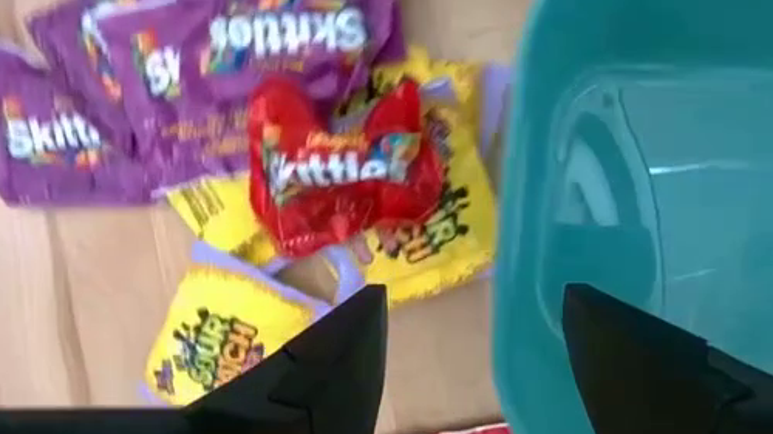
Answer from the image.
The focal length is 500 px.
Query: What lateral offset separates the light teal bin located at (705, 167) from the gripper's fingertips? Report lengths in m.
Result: 0.094 m to the right
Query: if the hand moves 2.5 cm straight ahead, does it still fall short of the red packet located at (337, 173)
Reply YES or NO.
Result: YES
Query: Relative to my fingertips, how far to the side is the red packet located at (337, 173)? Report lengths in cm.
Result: 3.9 cm to the left
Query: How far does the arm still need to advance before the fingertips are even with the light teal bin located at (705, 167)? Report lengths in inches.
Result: About 3.4 in
